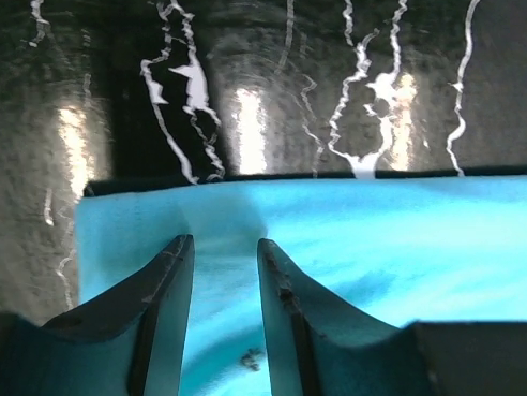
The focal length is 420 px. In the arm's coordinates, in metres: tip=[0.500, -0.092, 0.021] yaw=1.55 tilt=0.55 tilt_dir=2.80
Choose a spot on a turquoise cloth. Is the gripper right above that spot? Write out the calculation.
Turquoise cloth: pixel (470, 247)
Going straight down, the gripper lands at: (221, 242)
Error right in the image ≈ 0.102 m
Error up in the image ≈ -0.009 m
Image right, in the arm's axes = (cos(yaw), sin(yaw)) = (cos(1.55), sin(1.55)) = (0.021, 1.000)
Image up, in the arm's axes = (-sin(yaw), cos(yaw)) = (-1.000, 0.021)
Move = error right · image right + error up · image up = 0.102 · (0.021, 1.000) + (-0.009) · (-1.000, 0.021) = (0.011, 0.102) m
Goal = tip + move = (0.500, -0.092) + (0.011, 0.102) = (0.511, 0.010) m
Distance to move = √(0.011² + 0.102²) = 0.103 m
Lined up (within 0.02 m)? 0.103 ≥ 0.02, so no
